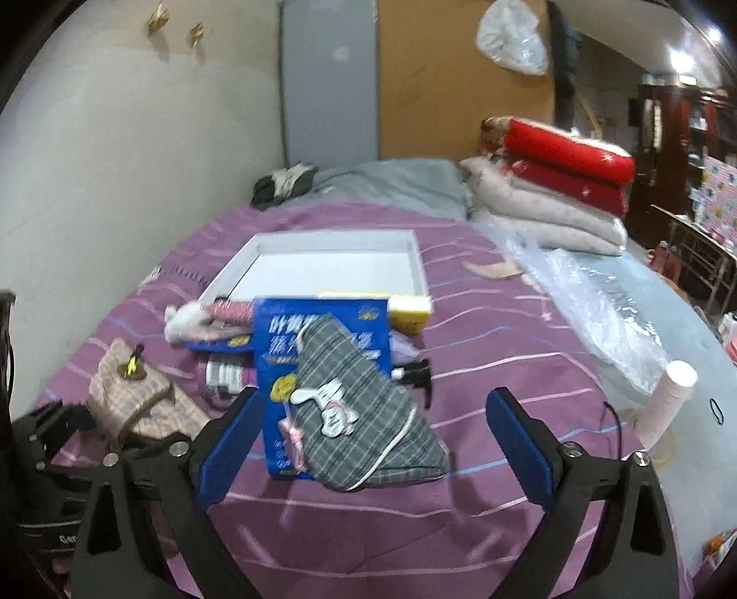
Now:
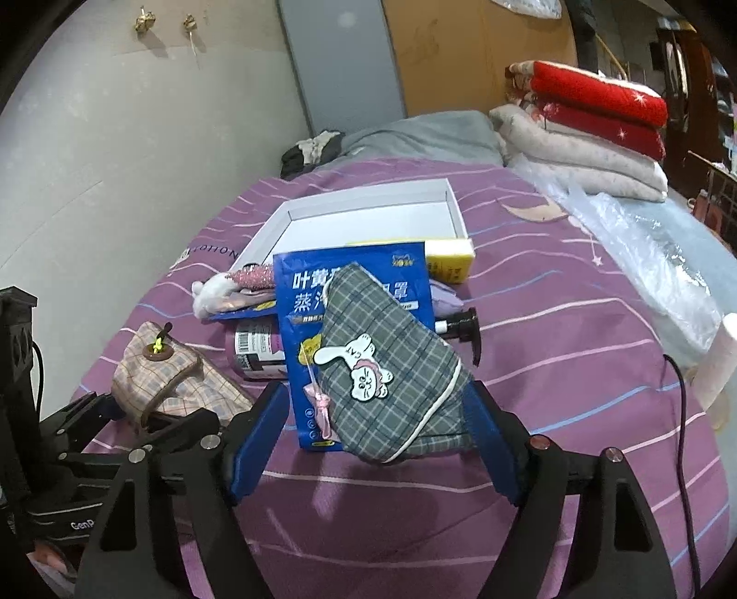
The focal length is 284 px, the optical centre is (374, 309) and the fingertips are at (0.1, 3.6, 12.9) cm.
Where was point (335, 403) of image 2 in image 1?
[307, 438]
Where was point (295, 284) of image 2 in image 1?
[271, 328]
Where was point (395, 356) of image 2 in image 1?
[360, 400]
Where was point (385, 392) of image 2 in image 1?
[351, 430]
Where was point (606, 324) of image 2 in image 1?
[550, 375]
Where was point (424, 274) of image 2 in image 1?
[386, 327]
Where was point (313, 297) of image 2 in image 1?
[287, 342]
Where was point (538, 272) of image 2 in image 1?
[489, 327]
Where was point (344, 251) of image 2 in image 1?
[317, 302]
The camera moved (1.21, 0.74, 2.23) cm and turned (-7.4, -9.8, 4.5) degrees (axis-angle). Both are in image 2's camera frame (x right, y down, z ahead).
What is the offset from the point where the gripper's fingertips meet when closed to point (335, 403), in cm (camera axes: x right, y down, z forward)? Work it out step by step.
Same point in image 1: (307, 438)
Lens distortion: too large to triangulate
Depth: about 12.4 cm
Right of the camera: about -1.8 cm
Down from the camera: about 4.3 cm
From the fingertips = (right, down, depth) - fingertips = (-1.8, 4.3, 12.4) - (0.1, 3.6, 12.9) = (-1.9, 0.7, -0.5) cm
Would closing now pinch that exact spot? yes
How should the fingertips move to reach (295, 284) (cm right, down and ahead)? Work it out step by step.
Same point in image 1: (271, 328)
Lens distortion: small
Without the rotation = (271, 328) rotated by (7.4, 9.8, -4.5) degrees = (324, 297)
Disparity in x = 324 - 295 = 29 px
Pixels from centre = 324 - 374 = -50 px
Depth = (focal length * move right - pixels from centre * move ahead) / disparity = (284 * 1.21 - (-50) * 2.23) / 29 = (343.64 - (-111.5)) / 29 = 455.14 / 29 = 15.7 cm
Right of the camera = (x - centre x) * depth / focal length = (295 - 374) * 15.7 / 284 = -4.4 cm
Down from the camera = (y - centre y) * depth / focal length = (284 - 309) * 15.7 / 284 = -1.4 cm
From the fingertips = (right, down, depth) - fingertips = (-4.4, -1.4, 15.7) - (0.1, 3.6, 12.9) = (-4.5, -5.0, 2.8) cm
Would closing now pinch that exact spot? no
